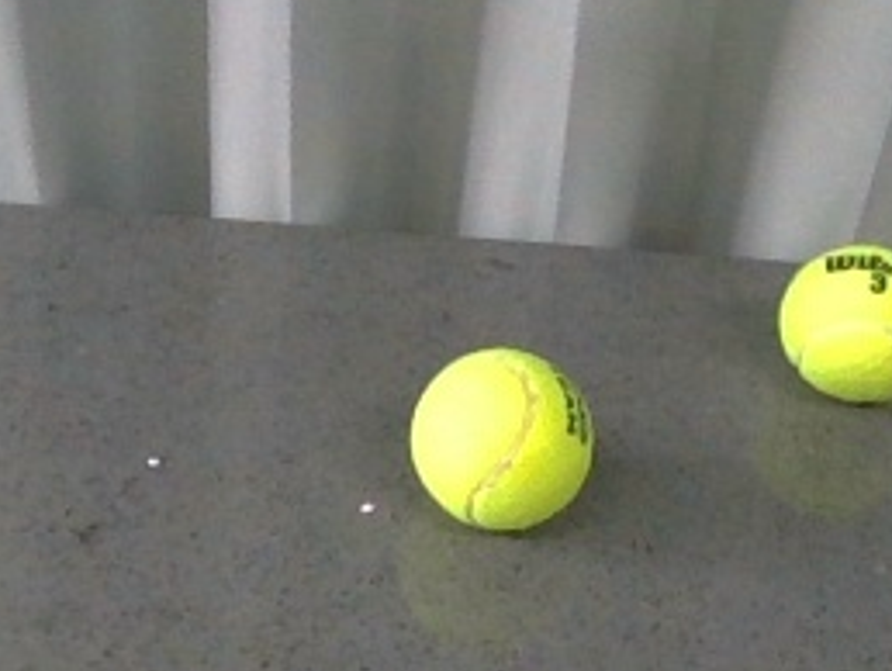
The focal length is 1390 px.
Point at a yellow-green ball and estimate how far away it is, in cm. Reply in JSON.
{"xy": [862, 309], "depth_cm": 58.2}
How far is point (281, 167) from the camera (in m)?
0.70
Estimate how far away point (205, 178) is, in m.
0.74
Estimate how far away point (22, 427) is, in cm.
56.3
